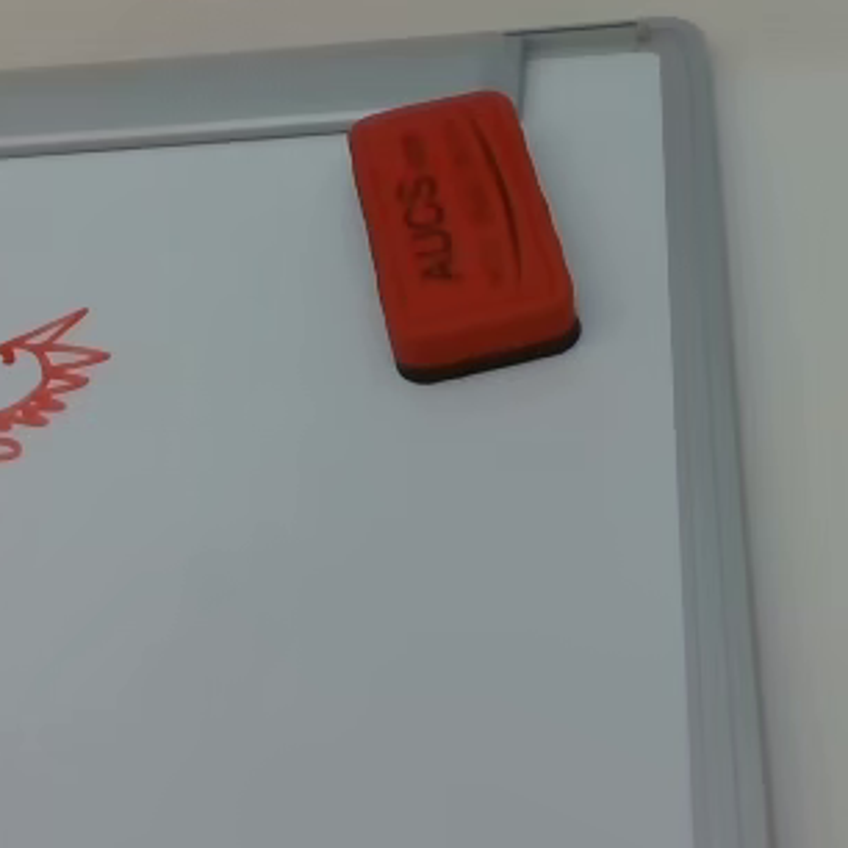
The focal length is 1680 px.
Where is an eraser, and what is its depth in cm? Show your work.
Location: (464, 234)
Opposite edges: (372, 254), (550, 215)
Size in pixels = √((550 - 372)² + (254 - 215)²) = 182 px
True size ≈ 5.6 cm
Distance from the camera = focal length · true size / size in pixels = 1680 · 5.6 / 182 = 51.7 cm
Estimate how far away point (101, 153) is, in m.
0.59
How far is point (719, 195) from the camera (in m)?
0.55
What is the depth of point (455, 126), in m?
0.55
